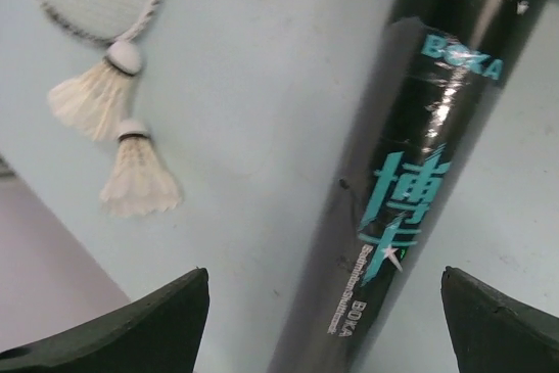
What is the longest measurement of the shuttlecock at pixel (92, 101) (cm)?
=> 7.8 centimetres.
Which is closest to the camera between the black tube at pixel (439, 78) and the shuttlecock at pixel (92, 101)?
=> The black tube.
